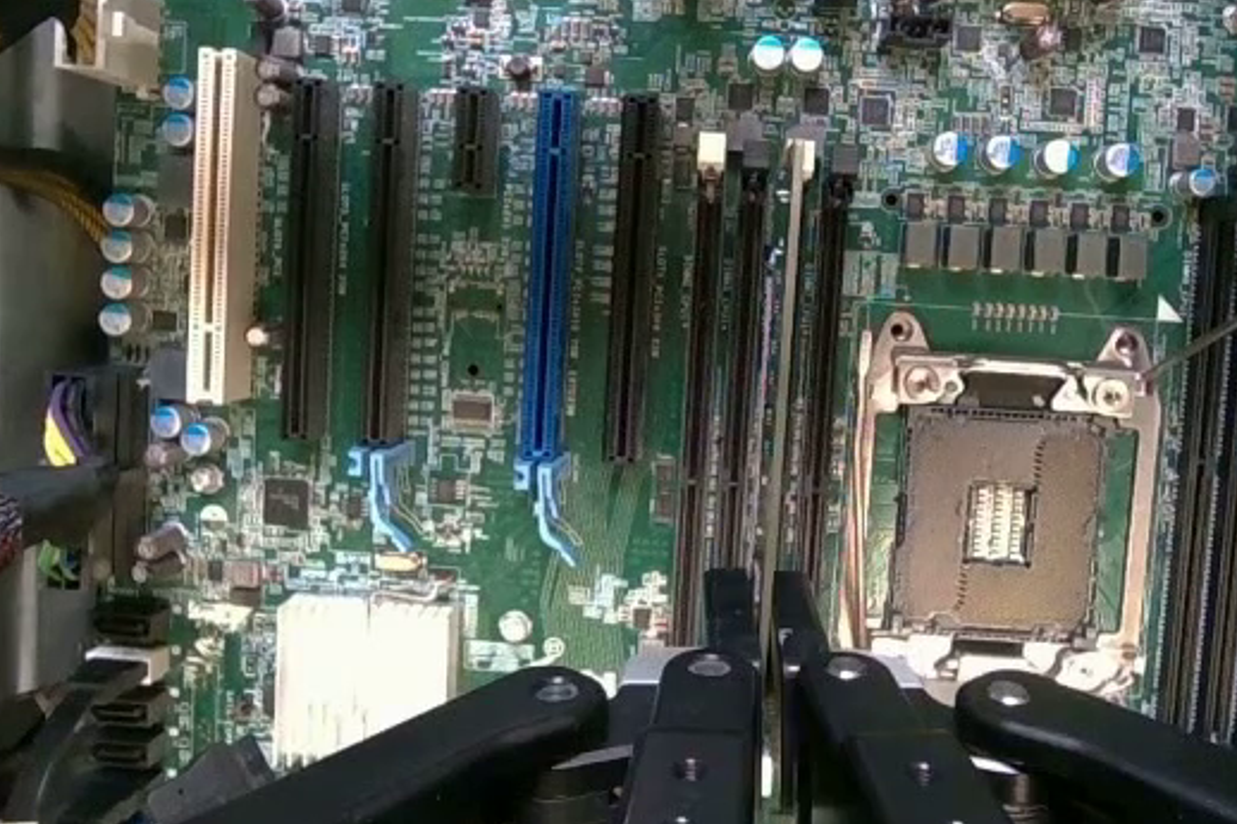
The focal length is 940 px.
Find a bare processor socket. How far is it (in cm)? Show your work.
Pixel: (1008, 514)
Edges: (853, 498), (1151, 523)
Span in the image = sqrt((1151 - 853)**2 + (523 - 498)**2) = 299 px
Physical span ~ 7.6 cm
Depth = focal length * physical span / span in the image = 940 * 7.6 / 299 = 23.9 cm
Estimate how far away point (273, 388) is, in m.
0.243
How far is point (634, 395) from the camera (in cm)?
23.2
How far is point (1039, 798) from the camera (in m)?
0.100
